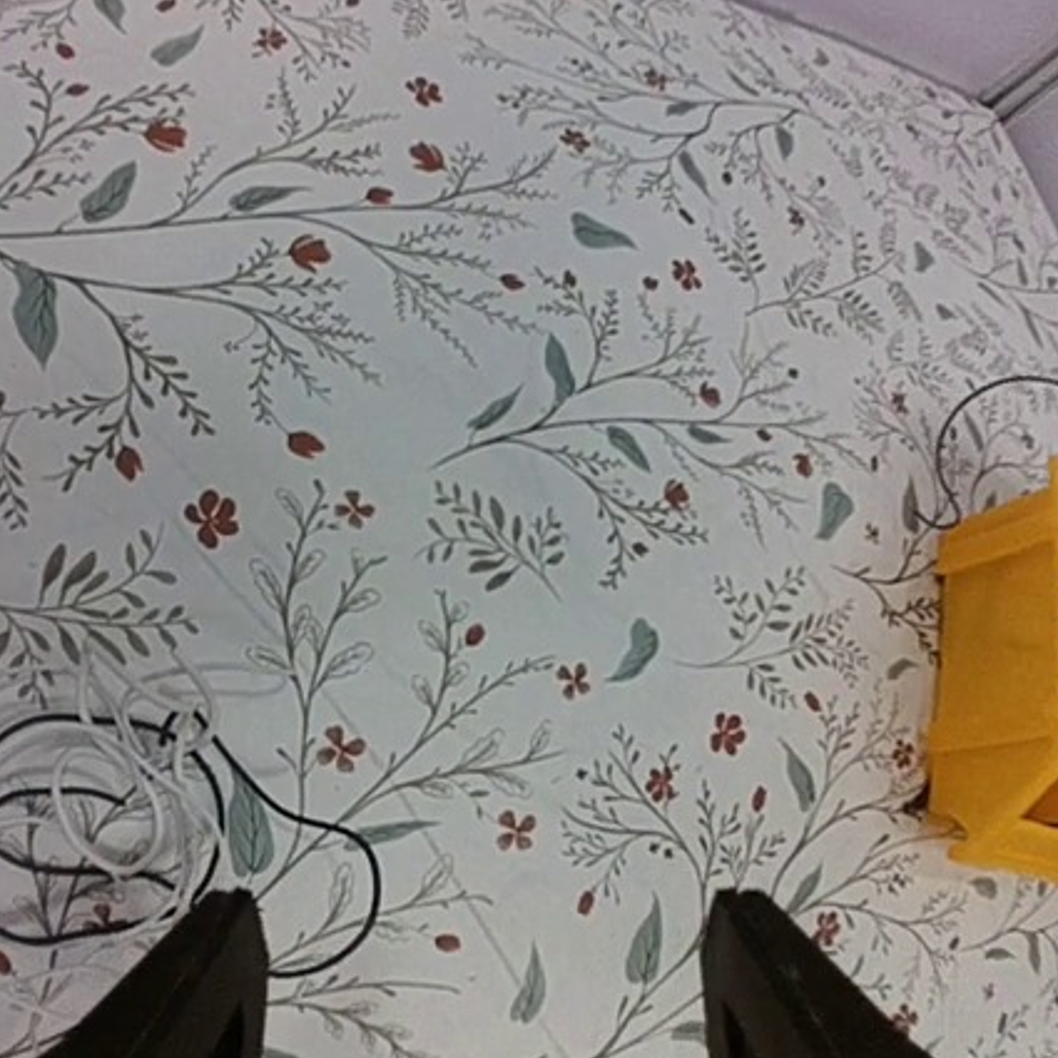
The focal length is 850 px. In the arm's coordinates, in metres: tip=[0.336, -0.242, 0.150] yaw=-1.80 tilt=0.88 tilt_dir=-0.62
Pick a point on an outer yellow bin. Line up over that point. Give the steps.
Outer yellow bin: at (1001, 738)
Going straight down, the gripper lands at: (266, 850)
Gap right in the picture ~ 0.279 m
Gap up in the picture ~ 0.026 m
Picture right, in the arm's axes = (cos(yaw), sin(yaw)) = (cos(-1.80), sin(-1.80)) = (-0.227, -0.974)
Picture up, in the arm's axes = (-sin(yaw), cos(yaw)) = (0.974, -0.227)
Move = gap right * picture right + gap up * picture up = 0.279 * (-0.227, -0.974) + 0.026 * (0.974, -0.227) = (-0.038, -0.278) m
New position = tip + move = (0.336, -0.242) + (-0.038, -0.278) = (0.298, -0.520) m
Length of the move = sqrt((-0.038)**2 + (-0.278)**2) = 0.281 m
Lined up to begin with (within 0.02 m)? 0.281 >= 0.02, so no
